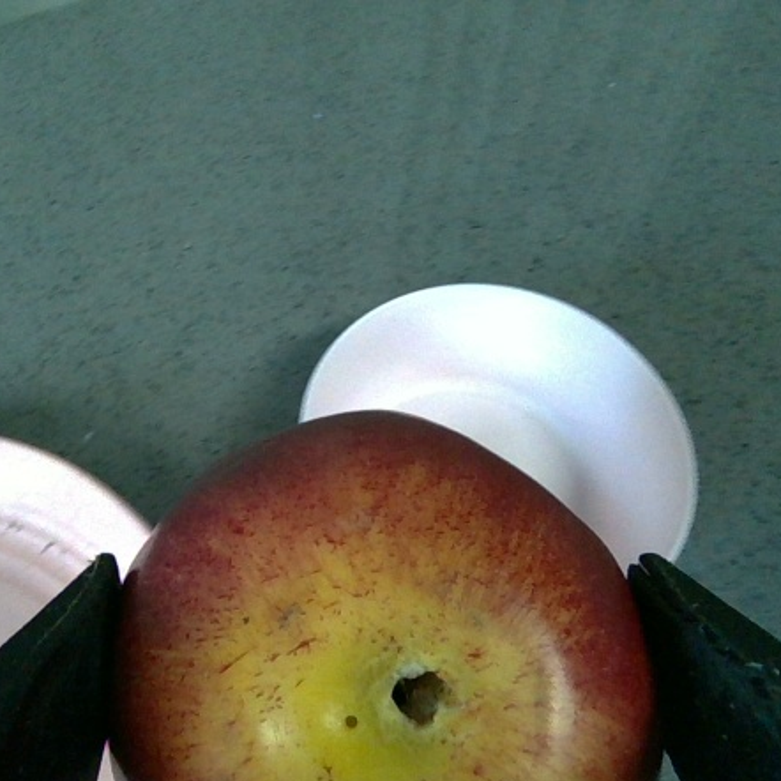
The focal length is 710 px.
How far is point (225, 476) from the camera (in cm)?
9.3
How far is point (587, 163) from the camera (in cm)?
34.7
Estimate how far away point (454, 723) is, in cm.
7.5
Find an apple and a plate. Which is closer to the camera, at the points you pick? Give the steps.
Apple: pixel (379, 644), depth ≈ 7.7 cm
Plate: pixel (511, 366), depth ≈ 26.0 cm
Compare the depths: 7.7 < 26.0
Closer: apple
